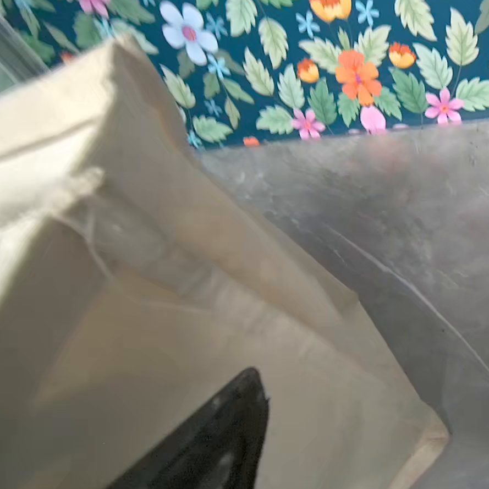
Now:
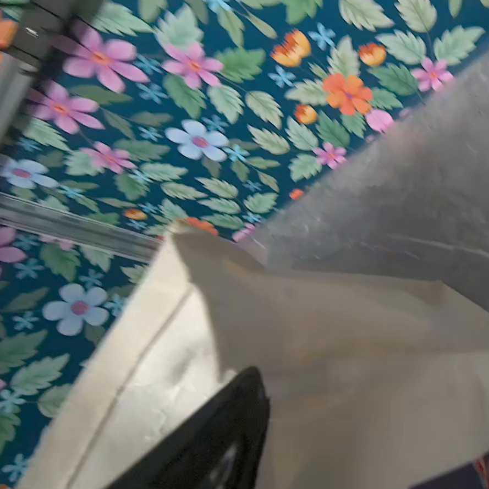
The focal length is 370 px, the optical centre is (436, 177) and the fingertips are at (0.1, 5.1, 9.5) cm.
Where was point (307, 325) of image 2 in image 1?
[213, 214]
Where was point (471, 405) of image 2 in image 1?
[338, 432]
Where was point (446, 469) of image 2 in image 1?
out of view
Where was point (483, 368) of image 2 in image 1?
[371, 400]
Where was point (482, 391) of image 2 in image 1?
[357, 425]
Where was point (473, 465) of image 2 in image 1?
out of view
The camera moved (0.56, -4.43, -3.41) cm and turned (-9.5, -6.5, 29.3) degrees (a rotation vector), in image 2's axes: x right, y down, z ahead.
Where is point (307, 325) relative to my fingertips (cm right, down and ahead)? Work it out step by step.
Same point in image 1: (213, 214)
Lens distortion: small, but non-square pixels can throw off triangulation
Depth by eye ≈ 19.6 cm
Right of the camera ≈ -6.8 cm
Down from the camera ≈ 7.4 cm
From the fingertips = (right, down, depth) - fingertips = (-6.8, 7.4, 19.6) - (0.1, 5.1, 9.5) = (-6.9, 2.3, 10.1) cm
Between the fingers? no
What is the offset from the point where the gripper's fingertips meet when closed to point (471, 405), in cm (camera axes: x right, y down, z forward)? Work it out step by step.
Same point in image 1: (338, 432)
Lens distortion: small, but non-square pixels can throw off triangulation
Depth by eye ≈ 23.6 cm
Right of the camera ≈ 2.2 cm
Down from the camera ≈ 13.6 cm
From the fingertips = (right, down, depth) - fingertips = (2.2, 13.6, 23.6) - (0.1, 5.1, 9.5) = (2.1, 8.5, 14.1) cm
Between the fingers? no
